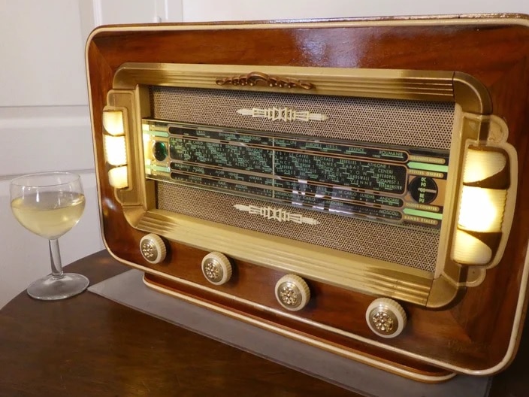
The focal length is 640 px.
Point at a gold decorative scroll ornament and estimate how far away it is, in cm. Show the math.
Location: (282, 114)
Edge pixels: (237, 111), (327, 117)
Size in the image = √((327 - 237)² + (117 - 111)²) = 90 px
Actual size ≈ 9.7 cm
Distance from the camera = focal length · actual size / size in the image = 640 · 9.7 / 90 = 69.0 cm
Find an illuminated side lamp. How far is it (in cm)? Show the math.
Location: (482, 205)
Edge pixels: (473, 264), (491, 148)
Size in the image = √((491 - 473)² + (264 - 148)²) = 117 px
Actual size ≈ 10.6 cm
Distance from the camera = focal length · actual size / size in the image = 640 · 10.6 / 117 = 58.0 cm
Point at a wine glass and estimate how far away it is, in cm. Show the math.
Location: (49, 223)
Edge pixels: (43, 174), (60, 298)
Size in the image = √((60 - 43)² + (298 - 174)²) = 125 px
Actual size ≈ 15.6 cm
Distance from the camera = focal length · actual size / size in the image = 640 · 15.6 / 125 = 79.9 cm
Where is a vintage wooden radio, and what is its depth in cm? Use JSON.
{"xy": [334, 177], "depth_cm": 67.2}
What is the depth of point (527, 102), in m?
0.56
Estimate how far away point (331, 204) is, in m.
0.68
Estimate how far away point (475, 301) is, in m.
0.61
